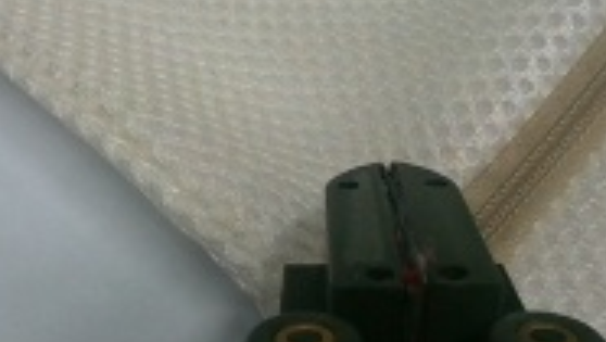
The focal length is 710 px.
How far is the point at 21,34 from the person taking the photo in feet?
0.451

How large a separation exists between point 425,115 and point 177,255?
4.7 cm

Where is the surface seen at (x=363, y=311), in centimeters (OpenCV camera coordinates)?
(0.6, 1.5, 7.5)

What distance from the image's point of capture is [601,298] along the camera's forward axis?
0.097 m

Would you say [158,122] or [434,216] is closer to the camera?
[434,216]

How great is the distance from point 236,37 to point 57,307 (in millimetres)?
62

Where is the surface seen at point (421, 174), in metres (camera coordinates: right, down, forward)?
(0.016, 0.001, 0.097)

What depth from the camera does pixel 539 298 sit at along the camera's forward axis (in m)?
0.098

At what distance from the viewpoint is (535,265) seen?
0.101 meters

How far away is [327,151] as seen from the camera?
0.370ft

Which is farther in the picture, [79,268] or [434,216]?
[79,268]

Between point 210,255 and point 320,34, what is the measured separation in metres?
0.052

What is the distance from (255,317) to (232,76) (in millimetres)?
51

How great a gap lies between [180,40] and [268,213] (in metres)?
0.053

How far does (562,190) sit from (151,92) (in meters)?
0.074

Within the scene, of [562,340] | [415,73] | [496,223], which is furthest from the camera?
[415,73]

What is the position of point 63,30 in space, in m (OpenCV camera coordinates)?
(-0.046, -0.027, 0.139)

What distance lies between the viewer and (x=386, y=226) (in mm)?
86

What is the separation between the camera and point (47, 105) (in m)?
0.129

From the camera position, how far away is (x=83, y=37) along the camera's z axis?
5.46 inches

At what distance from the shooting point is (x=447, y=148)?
0.109 meters

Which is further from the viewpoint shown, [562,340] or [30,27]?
[30,27]

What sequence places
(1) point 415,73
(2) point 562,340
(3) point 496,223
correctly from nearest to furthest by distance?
(2) point 562,340 < (3) point 496,223 < (1) point 415,73
